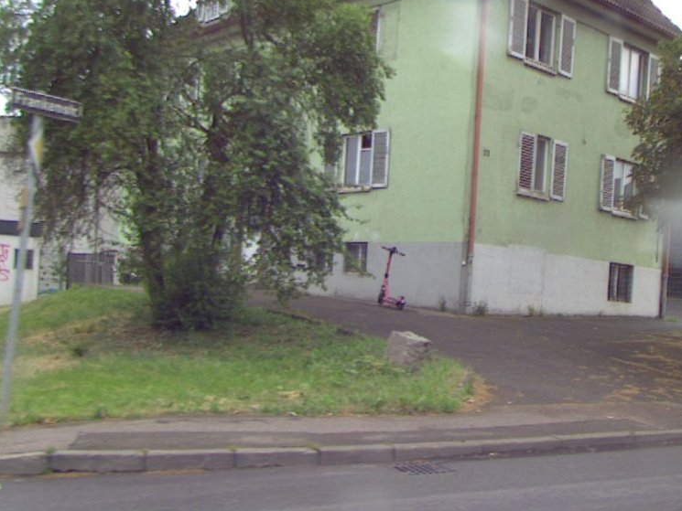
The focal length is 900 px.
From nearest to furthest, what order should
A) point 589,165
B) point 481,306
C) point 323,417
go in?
1. point 323,417
2. point 481,306
3. point 589,165

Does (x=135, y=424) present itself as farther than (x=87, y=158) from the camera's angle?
No

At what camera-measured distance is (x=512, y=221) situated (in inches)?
805

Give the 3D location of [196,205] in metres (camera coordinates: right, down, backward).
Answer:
(-2.12, -0.70, -13.48)

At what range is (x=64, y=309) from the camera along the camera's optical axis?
1884cm

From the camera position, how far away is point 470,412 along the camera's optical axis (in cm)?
1026

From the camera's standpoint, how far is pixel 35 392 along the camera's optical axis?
1040cm

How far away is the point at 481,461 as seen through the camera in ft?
28.1

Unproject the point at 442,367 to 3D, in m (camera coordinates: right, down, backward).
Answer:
(1.42, 1.50, -12.35)

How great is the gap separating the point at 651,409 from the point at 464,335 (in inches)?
202

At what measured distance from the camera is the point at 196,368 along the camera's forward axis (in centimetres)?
1191

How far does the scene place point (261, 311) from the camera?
16.6 metres

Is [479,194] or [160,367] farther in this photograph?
[479,194]

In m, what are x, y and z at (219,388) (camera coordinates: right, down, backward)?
(-1.45, 1.53, -10.82)

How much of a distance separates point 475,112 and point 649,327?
228 inches

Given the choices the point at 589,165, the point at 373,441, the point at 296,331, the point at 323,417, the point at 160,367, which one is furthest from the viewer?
the point at 589,165

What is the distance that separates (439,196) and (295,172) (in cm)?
668

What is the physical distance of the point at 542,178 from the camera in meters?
21.2

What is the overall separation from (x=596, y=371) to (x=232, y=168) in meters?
6.31

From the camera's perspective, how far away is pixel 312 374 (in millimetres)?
11840

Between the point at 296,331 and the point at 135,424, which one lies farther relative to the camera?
the point at 296,331

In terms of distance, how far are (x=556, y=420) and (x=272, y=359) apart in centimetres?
421

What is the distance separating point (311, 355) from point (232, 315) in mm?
3687
